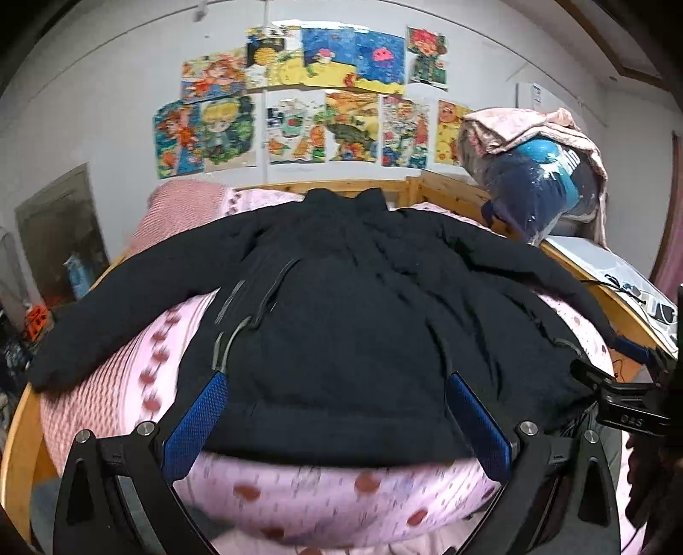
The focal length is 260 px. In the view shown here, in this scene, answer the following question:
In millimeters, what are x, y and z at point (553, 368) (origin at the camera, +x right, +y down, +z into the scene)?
(238, 79, 211)

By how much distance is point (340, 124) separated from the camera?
0.989m

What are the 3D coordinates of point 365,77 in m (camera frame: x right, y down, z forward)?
(0.120, -0.976, 0.865)

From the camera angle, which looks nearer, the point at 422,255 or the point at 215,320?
the point at 215,320

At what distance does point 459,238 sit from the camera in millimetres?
509

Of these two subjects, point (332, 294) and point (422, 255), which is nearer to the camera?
point (332, 294)

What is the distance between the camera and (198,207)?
0.526 m

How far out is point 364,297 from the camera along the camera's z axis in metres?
0.230

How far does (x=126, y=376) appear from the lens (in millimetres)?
170

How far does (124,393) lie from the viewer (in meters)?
0.159

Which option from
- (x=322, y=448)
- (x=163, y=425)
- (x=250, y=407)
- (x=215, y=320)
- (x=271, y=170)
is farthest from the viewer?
(x=271, y=170)

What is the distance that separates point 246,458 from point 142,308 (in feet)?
0.675

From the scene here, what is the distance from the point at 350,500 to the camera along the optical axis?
14.6 centimetres

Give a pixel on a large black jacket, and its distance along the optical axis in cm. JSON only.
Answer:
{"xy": [342, 308], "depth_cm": 22.1}

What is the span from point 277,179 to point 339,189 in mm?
285

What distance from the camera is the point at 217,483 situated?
0.132 meters

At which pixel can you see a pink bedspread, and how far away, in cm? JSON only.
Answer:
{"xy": [325, 500], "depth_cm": 14.3}

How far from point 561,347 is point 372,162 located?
112.8 centimetres

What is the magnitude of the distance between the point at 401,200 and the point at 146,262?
1.129m

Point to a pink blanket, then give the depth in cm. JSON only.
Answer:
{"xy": [506, 129], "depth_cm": 49.5}
